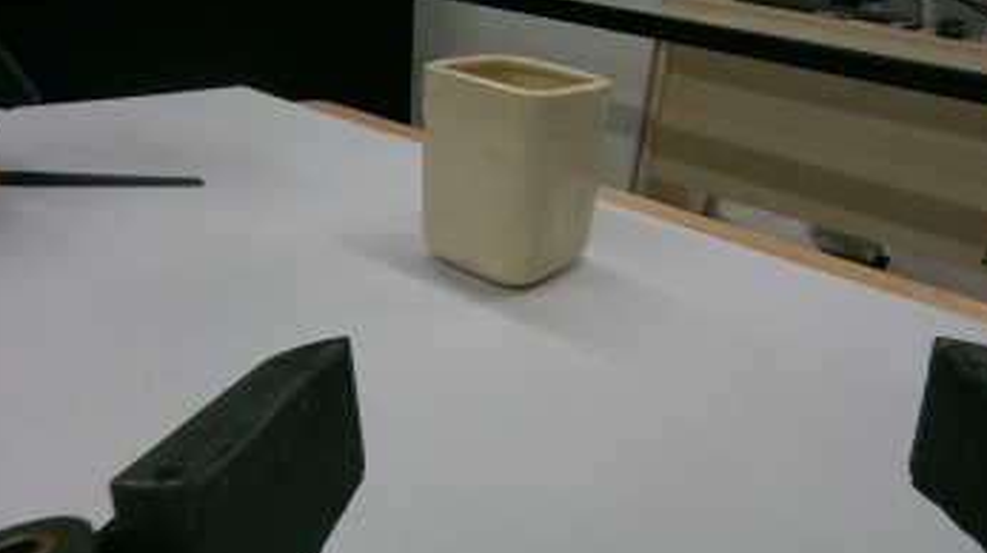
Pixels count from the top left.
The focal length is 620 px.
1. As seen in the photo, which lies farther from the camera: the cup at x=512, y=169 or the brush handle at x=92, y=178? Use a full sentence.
Seen from the camera, of the cup at x=512, y=169 and the brush handle at x=92, y=178 the further one is the brush handle.
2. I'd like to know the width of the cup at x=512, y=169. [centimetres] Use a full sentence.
The width across the cup at x=512, y=169 works out to 9.6 cm.
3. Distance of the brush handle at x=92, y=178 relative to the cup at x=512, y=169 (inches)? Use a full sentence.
The cup at x=512, y=169 and the brush handle at x=92, y=178 sit about 11.7 in from each other.
